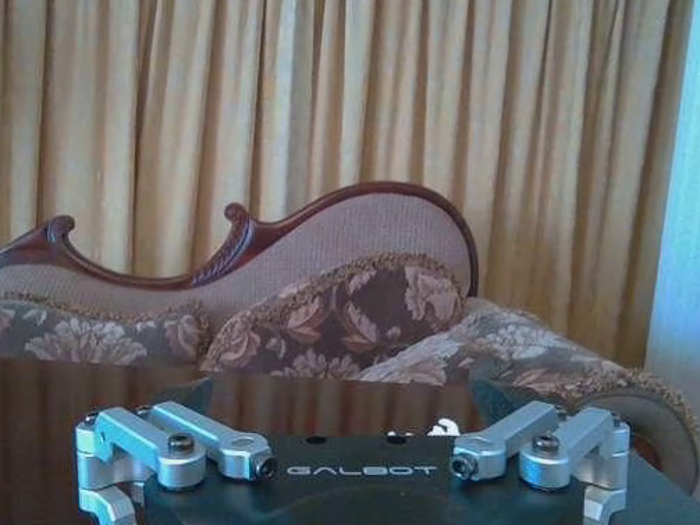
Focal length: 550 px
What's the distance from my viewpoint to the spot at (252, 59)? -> Looks like 2.19 m.
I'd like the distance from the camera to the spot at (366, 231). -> Close to 1.74 m.
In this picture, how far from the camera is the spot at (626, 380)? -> It's 1.00 m away.
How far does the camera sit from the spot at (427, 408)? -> It's roughly 0.55 m from the lens.
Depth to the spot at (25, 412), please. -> The depth is 0.45 m.
